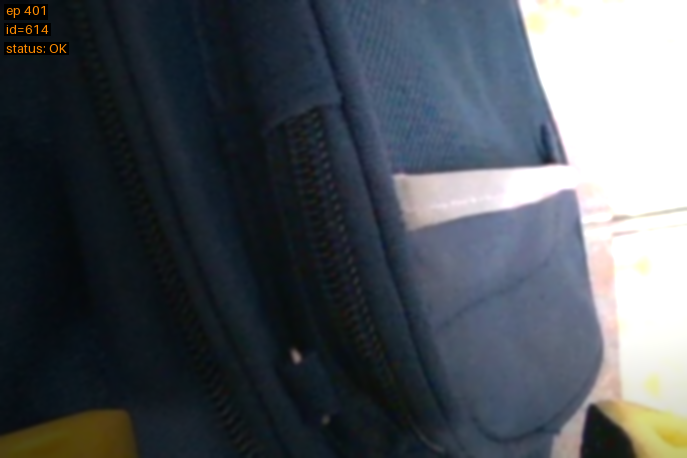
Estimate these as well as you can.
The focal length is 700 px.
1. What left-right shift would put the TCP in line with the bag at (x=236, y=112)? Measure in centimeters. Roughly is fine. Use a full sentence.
The lateral offset of the bag at (x=236, y=112) from the gripper fingertips is 2 centimetres to the left.
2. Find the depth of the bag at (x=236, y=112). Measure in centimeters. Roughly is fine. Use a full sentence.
Along the camera's viewing axis, the bag at (x=236, y=112) is 11 centimetres out.
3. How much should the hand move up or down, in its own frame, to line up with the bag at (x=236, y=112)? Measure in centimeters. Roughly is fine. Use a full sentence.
For the arm to point straight at the bag at (x=236, y=112), its up/down shift in the gripper's own frame is 3 centimetres up.
